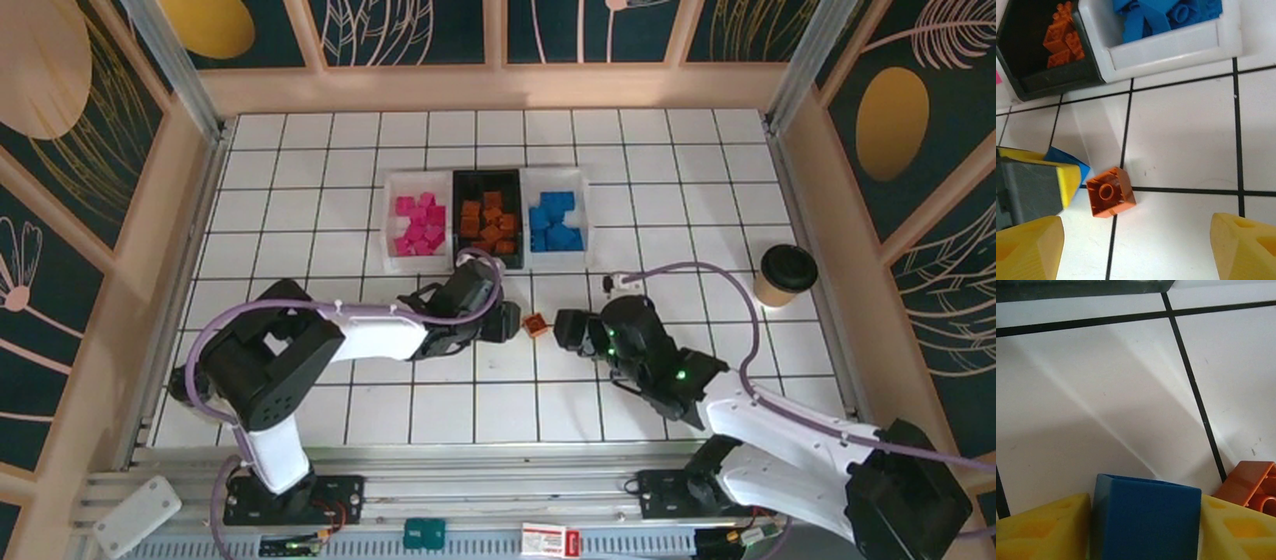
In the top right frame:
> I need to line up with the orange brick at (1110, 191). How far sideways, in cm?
Should be 1.9 cm to the left.
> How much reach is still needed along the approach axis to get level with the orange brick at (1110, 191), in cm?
Looks like 8.5 cm.
